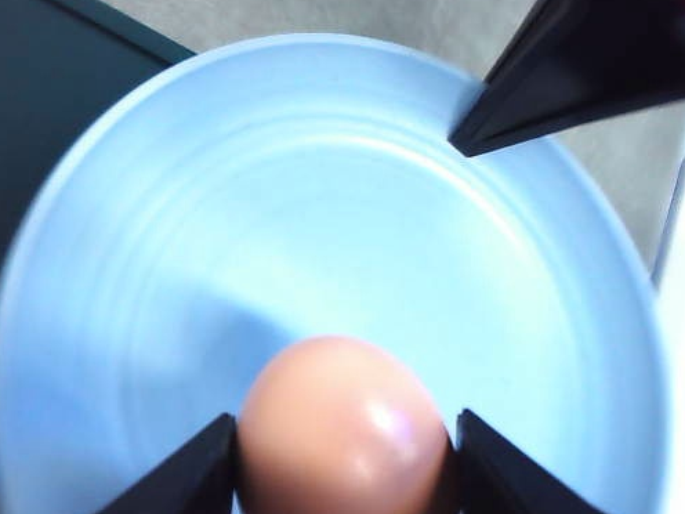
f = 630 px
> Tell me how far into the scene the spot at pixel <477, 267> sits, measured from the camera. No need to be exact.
23 cm
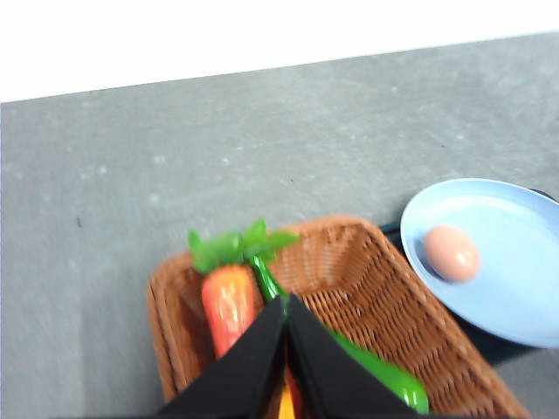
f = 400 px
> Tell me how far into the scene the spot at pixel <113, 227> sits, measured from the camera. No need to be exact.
42 cm
